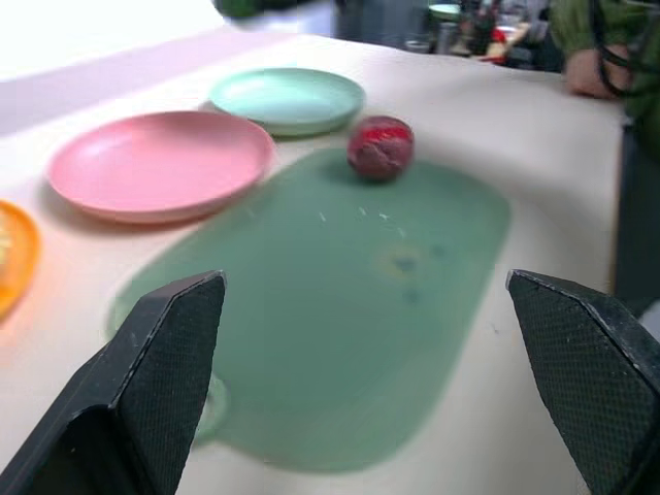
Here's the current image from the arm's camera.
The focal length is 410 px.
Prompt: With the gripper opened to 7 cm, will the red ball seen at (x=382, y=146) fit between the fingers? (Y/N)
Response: Y

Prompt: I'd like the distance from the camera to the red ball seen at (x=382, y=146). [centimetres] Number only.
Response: 33.9

